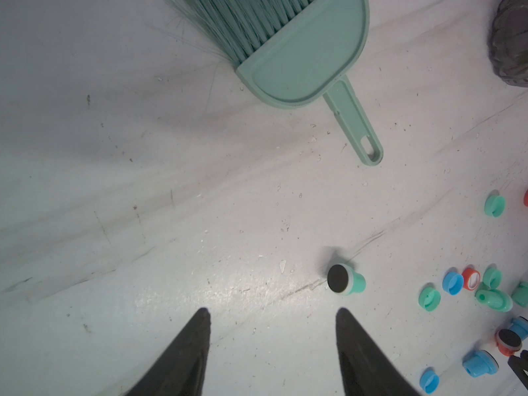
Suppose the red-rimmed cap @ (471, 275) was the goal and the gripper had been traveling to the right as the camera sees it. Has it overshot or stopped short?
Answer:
stopped short
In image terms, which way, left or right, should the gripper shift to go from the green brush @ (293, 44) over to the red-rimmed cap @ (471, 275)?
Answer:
right
